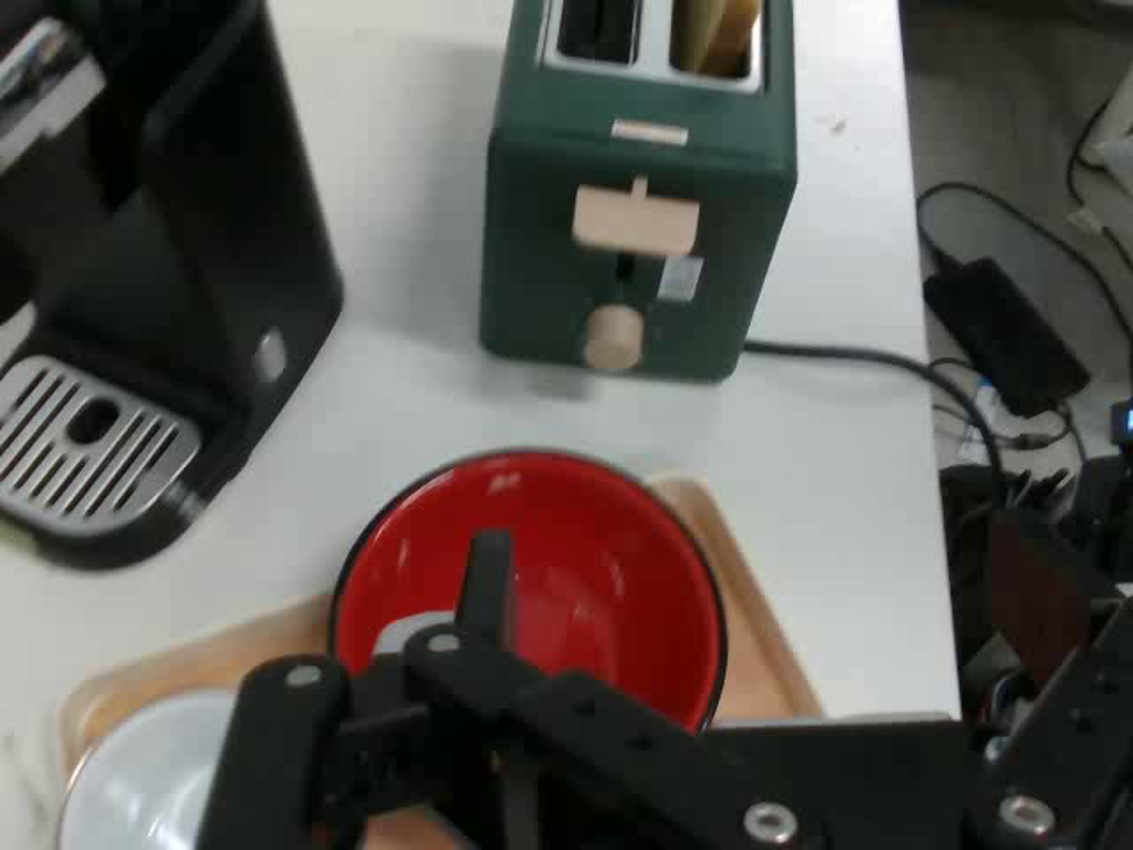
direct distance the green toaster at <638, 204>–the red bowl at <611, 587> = 0.17 metres
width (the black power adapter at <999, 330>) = 0.10 metres
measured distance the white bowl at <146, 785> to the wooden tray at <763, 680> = 0.26 metres
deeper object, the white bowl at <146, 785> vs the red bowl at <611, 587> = the red bowl
